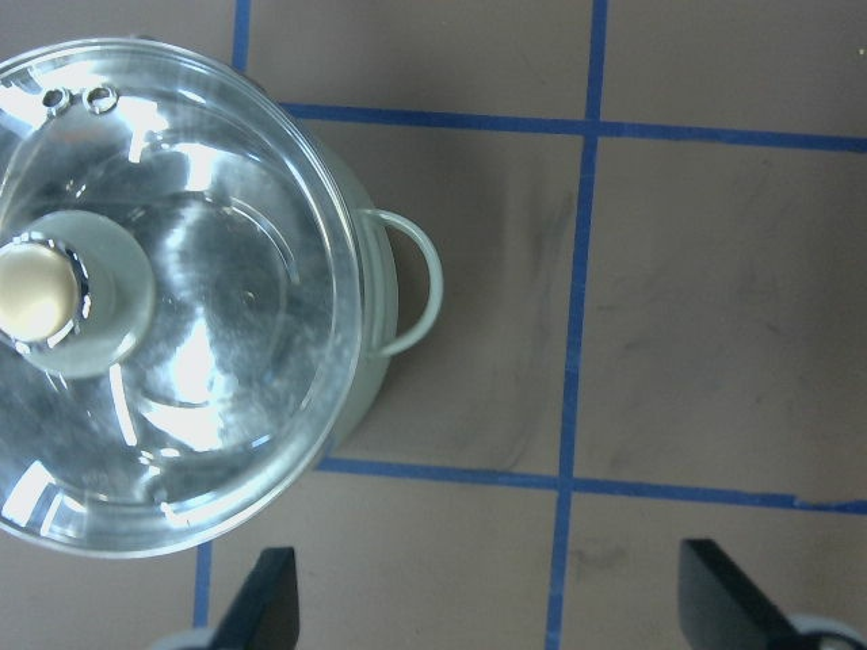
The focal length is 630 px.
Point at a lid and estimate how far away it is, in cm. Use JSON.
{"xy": [182, 301], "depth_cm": 33.4}
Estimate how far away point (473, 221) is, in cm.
41.9
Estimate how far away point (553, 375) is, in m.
0.419
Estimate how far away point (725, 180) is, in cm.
41.1
